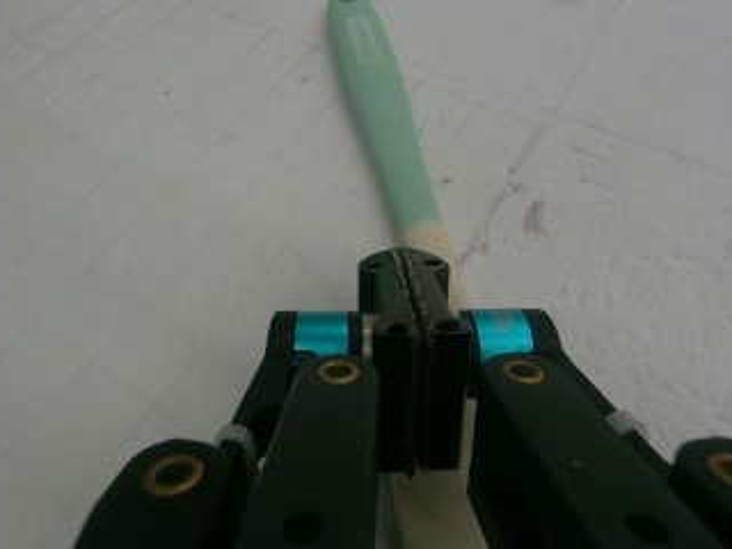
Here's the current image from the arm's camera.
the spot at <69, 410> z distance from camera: 10.7 cm
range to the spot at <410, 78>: 16.1 cm
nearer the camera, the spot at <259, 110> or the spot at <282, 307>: The spot at <282, 307>
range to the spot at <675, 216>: 13.1 cm
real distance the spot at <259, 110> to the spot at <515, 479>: 13.1 cm
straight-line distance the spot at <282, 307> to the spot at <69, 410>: 5.2 cm
